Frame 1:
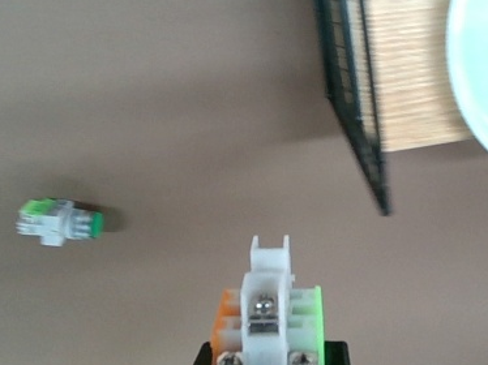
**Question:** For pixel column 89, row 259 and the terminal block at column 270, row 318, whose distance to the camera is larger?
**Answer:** pixel column 89, row 259

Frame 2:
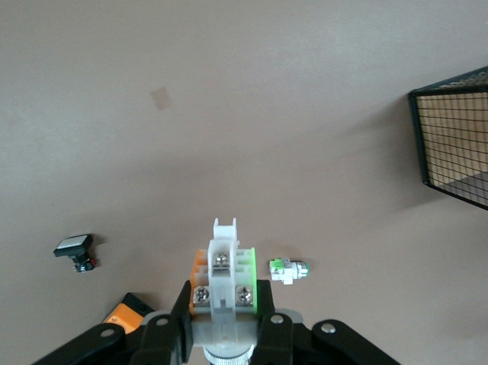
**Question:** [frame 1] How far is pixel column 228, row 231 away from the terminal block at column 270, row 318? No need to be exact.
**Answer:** about 38 centimetres

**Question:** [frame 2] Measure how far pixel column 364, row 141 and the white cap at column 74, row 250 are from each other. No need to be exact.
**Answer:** about 49 centimetres

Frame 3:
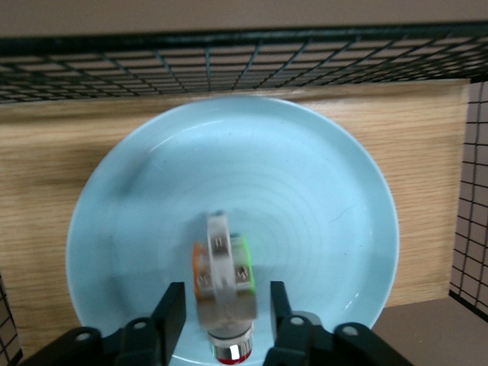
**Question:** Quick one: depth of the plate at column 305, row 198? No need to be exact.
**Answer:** about 18 centimetres

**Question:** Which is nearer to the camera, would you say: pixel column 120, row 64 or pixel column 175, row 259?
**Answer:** pixel column 120, row 64

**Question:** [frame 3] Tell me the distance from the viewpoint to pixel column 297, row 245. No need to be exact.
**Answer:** about 19 centimetres

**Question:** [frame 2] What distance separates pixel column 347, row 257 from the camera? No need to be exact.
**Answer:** about 52 centimetres

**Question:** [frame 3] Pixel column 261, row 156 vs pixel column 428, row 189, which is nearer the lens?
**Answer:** pixel column 261, row 156

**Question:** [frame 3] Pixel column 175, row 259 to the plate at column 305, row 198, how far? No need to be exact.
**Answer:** about 9 centimetres

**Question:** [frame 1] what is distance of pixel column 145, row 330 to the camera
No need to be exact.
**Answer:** about 55 centimetres

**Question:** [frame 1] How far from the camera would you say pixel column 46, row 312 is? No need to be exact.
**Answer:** about 55 centimetres

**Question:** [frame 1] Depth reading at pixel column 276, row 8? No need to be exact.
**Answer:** about 42 centimetres

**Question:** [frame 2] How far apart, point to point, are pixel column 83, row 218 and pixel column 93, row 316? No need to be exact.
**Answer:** about 19 centimetres

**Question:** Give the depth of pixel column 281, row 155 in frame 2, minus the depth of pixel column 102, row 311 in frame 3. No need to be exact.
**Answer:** 30 centimetres

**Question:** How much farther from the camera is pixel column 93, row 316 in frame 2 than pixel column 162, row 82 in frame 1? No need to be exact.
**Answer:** 9 centimetres

